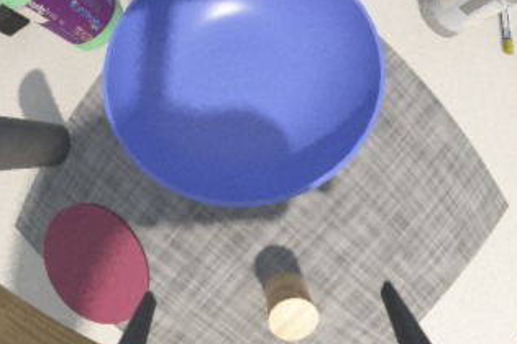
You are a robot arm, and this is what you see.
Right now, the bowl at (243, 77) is 0.14 m from the gripper tips.
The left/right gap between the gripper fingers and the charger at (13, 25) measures 0.22 m left.
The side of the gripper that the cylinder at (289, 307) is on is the right.
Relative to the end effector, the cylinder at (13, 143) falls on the left.
